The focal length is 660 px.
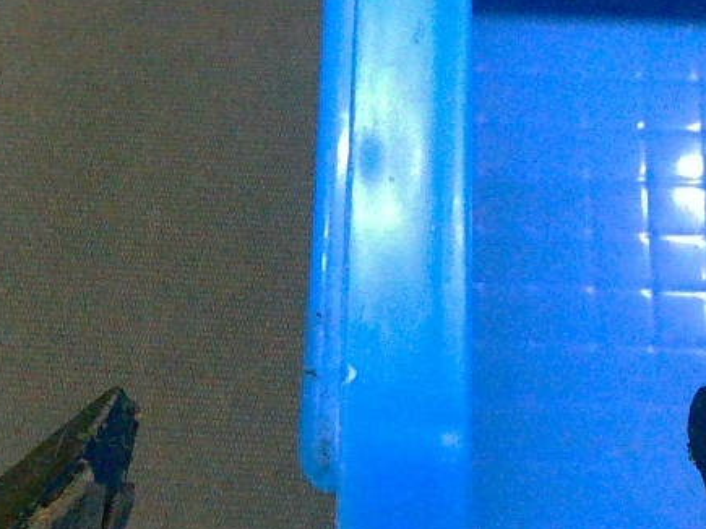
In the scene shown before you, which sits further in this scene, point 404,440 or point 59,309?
point 59,309

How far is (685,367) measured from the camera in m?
0.23

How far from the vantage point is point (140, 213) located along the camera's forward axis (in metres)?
0.25

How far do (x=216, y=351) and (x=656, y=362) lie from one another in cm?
15.4

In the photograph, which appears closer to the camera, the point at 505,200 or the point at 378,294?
the point at 378,294

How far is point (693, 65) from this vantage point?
25.0cm

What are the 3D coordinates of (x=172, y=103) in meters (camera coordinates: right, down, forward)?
(-0.070, -0.063, 0.258)

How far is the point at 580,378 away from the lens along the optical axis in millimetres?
225

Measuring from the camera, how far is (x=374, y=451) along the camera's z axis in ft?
0.24

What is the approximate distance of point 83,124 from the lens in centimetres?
25.7

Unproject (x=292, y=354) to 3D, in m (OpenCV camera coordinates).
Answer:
(-0.021, 0.032, 0.233)

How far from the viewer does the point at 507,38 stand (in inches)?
9.92

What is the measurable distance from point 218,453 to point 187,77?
14.5cm

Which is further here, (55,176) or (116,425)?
(55,176)

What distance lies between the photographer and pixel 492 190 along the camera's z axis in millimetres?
240

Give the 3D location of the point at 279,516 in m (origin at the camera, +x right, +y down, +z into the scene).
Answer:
(-0.025, 0.085, 0.221)

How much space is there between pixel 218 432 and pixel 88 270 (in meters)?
0.08

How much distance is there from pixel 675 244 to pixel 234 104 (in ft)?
0.57

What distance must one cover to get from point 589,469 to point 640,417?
25 millimetres

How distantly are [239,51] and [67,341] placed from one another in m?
0.13

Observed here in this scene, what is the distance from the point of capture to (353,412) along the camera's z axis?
0.241ft
